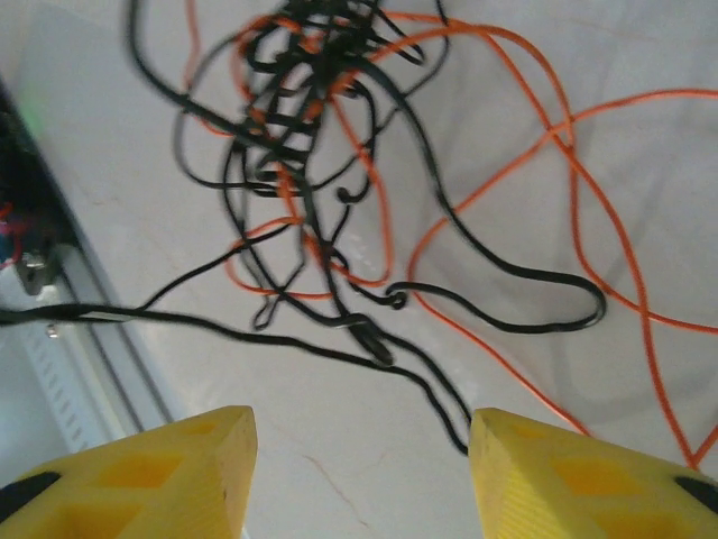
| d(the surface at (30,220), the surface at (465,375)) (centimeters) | 31.8 |
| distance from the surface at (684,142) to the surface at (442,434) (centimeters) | 11.8 |
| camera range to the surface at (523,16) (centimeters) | 13.6 |
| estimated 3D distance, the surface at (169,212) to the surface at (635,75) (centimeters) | 21.2 |
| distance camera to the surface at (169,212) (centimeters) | 23.5 |
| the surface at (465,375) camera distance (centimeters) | 15.5 |
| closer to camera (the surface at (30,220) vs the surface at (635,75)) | surface at (635,75) |
